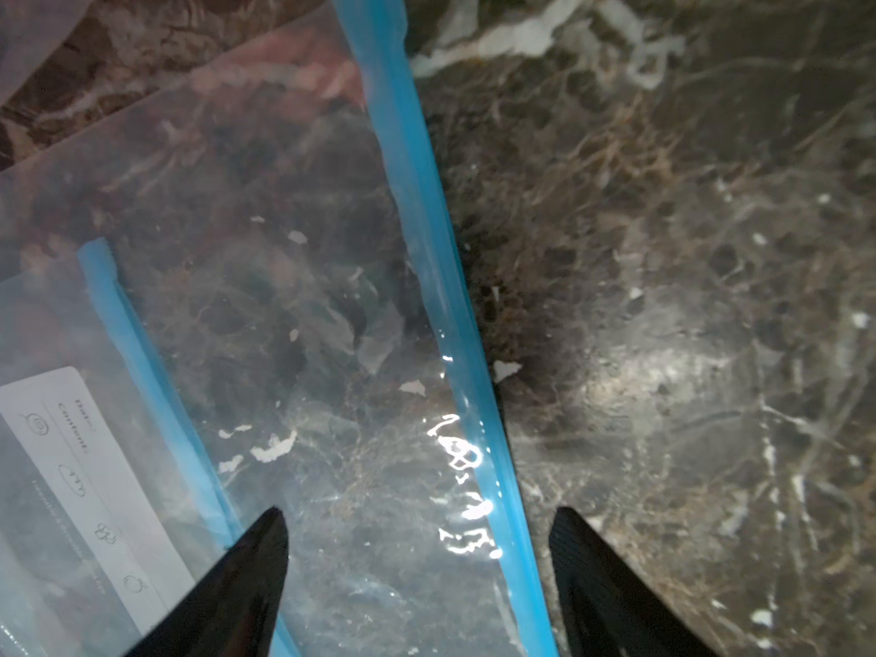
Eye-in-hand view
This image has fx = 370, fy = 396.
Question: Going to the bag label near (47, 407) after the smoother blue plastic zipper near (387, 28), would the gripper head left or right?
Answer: left

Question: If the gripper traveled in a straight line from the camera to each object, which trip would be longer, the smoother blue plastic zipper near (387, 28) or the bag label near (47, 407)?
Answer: the bag label

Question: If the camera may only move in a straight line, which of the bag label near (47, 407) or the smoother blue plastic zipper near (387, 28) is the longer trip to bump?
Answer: the bag label

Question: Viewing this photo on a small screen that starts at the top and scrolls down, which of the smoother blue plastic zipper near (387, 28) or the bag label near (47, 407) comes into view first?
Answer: the smoother blue plastic zipper

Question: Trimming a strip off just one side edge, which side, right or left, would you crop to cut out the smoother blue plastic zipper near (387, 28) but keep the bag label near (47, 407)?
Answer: right

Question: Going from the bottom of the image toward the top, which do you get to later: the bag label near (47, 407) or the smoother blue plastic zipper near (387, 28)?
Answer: the smoother blue plastic zipper

